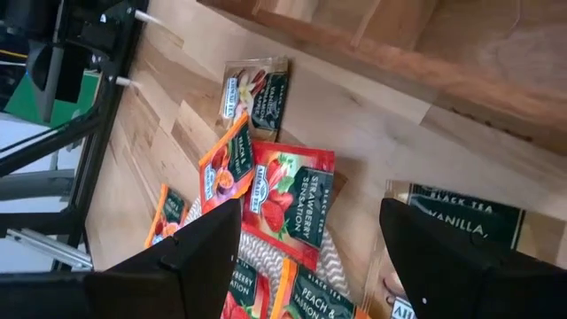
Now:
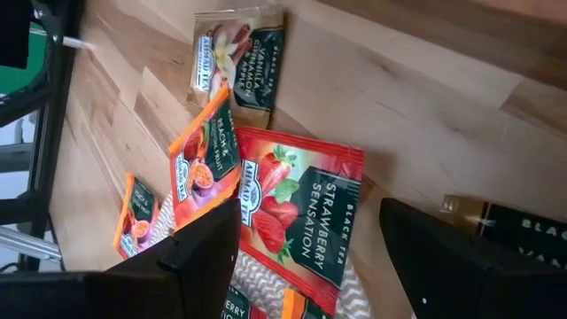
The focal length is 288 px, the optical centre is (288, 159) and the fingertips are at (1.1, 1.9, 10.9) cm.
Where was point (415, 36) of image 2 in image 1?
[370, 79]
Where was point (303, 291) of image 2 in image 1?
[296, 258]
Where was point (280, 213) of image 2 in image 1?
[280, 200]
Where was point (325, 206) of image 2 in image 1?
[311, 192]
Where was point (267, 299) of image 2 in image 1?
[270, 272]
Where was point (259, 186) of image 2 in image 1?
[266, 183]
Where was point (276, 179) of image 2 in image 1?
[279, 177]
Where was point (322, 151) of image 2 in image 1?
[310, 155]
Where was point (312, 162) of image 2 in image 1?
[303, 163]
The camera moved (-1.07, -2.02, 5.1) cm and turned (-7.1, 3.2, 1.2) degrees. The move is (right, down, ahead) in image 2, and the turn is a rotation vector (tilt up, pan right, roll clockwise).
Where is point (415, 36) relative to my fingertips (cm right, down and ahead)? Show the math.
Match in image 1: (370, 79)
Lens distortion: small
With the camera's turn undone = (370, 79) rotated by (7.1, -3.2, -1.2) degrees = (354, 39)
Shift in x = 354 - 415 = -61 px
Pixels from centre = 354 - 288 = 66 px
Depth = (focal length * move right - pixels from centre * move ahead) / shift = (288 * (-1.07) - 66 * 5.1) / (-61) = (-308.16 - 336.6) / (-61) = -644.76 / (-61) = 10.6 cm
Right of the camera = (x - centre x) * depth / focal length = (415 - 288) * 10.6 / 288 = 4.7 cm
Down from the camera = (y - centre y) * depth / focal length = (36 - 159) * 10.6 / 288 = -4.5 cm
From the fingertips = (right, down, depth) - fingertips = (4.7, -4.5, 10.6) - (1.1, 1.9, 10.9) = (3.6, -6.4, -0.3) cm
Between the fingers? no
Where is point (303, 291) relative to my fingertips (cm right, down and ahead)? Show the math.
Match in image 1: (296, 258)
Lens distortion: small
With the camera's turn undone = (296, 258) rotated by (7.1, -3.2, -1.2) degrees = (282, 220)
Shift in y = 220 - 291 = -71 px
Pixels from centre = 220 - 159 = 61 px
Depth = (focal length * move down - pixels from centre * move ahead) / shift = (288 * (-2.02) - 61 * 5.1) / (-71) = (-581.76 - 311.1) / (-71) = -892.86 / (-71) = 12.6 cm
Right of the camera = (x - centre x) * depth / focal length = (303 - 288) * 12.6 / 288 = 0.7 cm
Down from the camera = (y - centre y) * depth / focal length = (291 - 159) * 12.6 / 288 = 5.8 cm
From the fingertips = (right, down, depth) - fingertips = (0.7, 5.8, 12.6) - (1.1, 1.9, 10.9) = (-0.4, 3.9, 1.7) cm
Between the fingers? no
